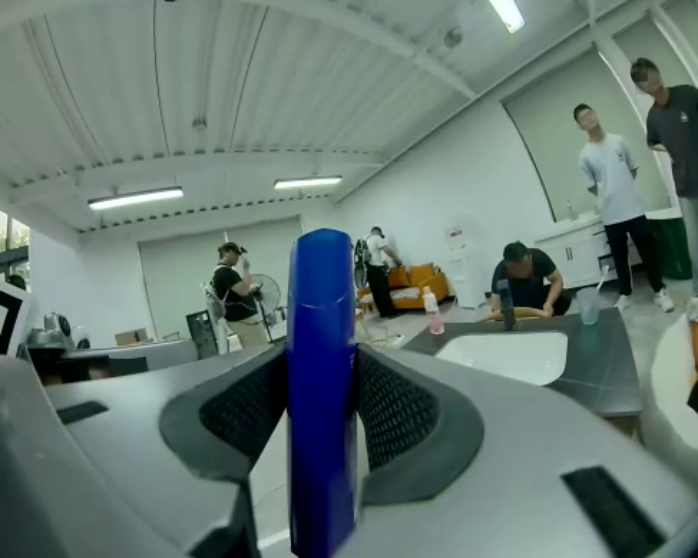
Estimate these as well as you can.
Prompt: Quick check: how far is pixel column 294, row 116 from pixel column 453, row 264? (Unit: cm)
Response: 277cm.

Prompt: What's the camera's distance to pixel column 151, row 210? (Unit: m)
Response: 2.58m.

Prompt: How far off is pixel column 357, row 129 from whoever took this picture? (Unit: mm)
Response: 2489mm.

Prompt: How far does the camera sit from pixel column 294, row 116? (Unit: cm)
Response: 186cm.

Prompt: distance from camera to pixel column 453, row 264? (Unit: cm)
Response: 292cm.

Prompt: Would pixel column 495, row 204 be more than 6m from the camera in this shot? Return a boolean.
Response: False

